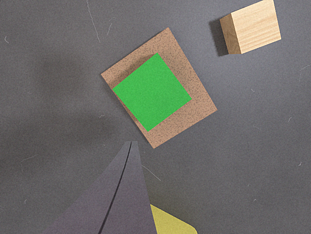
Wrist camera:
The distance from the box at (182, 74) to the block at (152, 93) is 59 mm.
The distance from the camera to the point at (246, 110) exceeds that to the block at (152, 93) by 80 mm.
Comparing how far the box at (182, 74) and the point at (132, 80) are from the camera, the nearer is the point at (132, 80).
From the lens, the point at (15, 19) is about 243 mm away.
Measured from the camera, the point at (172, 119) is 246 mm away.
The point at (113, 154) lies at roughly 286 mm from the camera.
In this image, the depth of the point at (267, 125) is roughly 275 mm.
